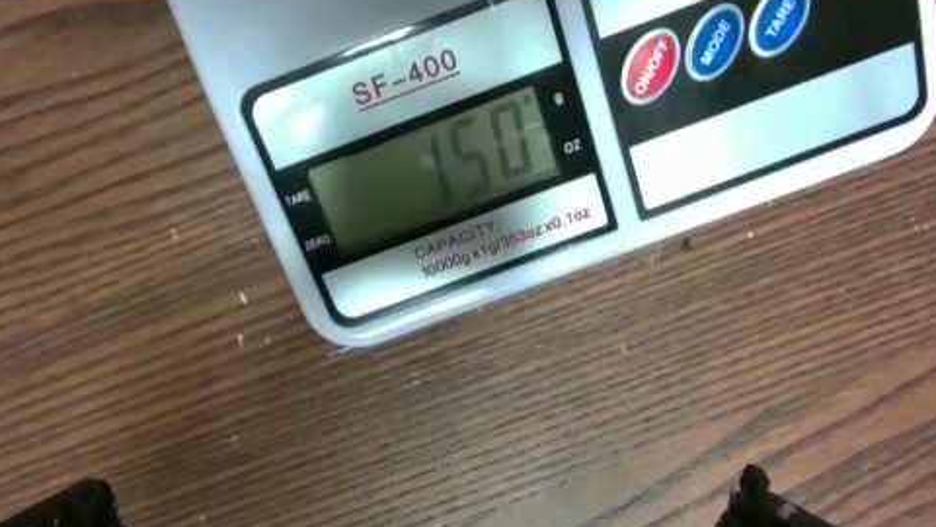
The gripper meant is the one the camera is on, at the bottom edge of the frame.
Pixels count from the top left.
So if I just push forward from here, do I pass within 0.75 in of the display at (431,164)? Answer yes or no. no
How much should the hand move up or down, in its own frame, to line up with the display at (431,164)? up 0.037 m
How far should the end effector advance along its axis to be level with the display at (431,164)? 0.065 m
